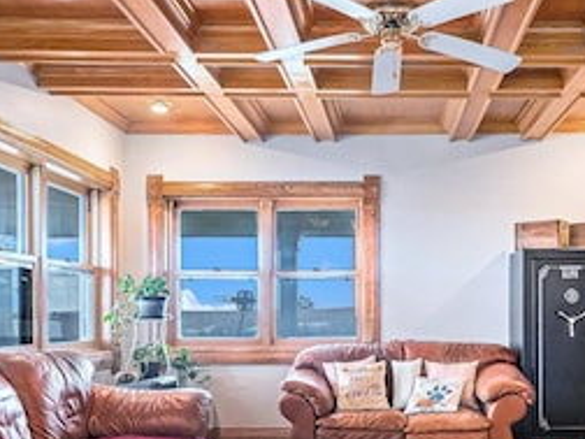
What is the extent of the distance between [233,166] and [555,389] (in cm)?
324

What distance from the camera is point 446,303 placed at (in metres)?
6.12

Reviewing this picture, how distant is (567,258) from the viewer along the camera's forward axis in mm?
5410

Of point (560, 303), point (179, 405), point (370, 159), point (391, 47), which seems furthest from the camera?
point (370, 159)

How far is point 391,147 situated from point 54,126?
2629mm

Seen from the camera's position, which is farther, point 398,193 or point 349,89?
point 398,193

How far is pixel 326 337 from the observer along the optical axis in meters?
6.33

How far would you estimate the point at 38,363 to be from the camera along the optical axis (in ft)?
13.4

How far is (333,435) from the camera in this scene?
16.2 feet

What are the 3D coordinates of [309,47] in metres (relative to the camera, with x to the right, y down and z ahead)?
(0.10, -0.77, 3.51)

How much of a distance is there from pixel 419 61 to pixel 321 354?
93.0 inches

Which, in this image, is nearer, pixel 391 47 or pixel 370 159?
pixel 391 47

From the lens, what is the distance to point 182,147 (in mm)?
6553

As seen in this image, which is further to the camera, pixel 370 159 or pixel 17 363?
pixel 370 159

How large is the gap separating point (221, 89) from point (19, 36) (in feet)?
3.87

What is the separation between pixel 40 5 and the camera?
4204mm

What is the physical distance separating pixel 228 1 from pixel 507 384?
298 cm

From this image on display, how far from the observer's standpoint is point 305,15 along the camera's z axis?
3972 millimetres

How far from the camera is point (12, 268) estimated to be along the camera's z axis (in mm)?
4870

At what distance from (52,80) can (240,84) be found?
3.83 ft

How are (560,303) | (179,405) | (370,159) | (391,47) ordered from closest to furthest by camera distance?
(391,47), (179,405), (560,303), (370,159)

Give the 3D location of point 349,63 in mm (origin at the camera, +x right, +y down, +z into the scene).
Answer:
(354, -888, 4445)

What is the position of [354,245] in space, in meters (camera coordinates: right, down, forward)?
(0.55, 0.24, 6.40)
